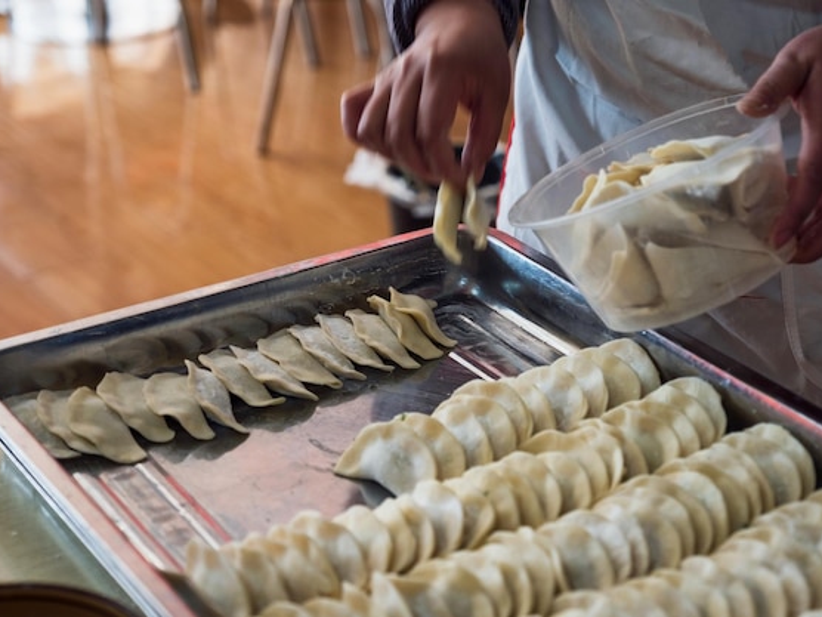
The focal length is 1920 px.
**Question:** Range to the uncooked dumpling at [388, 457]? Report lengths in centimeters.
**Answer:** 137.6 cm

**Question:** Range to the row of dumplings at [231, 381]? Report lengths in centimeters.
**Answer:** 148.4 cm

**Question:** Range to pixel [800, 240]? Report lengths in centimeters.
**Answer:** 137.3 cm

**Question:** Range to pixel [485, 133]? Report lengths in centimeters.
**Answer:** 145.9 cm

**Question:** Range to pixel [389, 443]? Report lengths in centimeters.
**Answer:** 138.2 cm

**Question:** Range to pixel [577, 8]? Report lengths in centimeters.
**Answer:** 159.7 cm

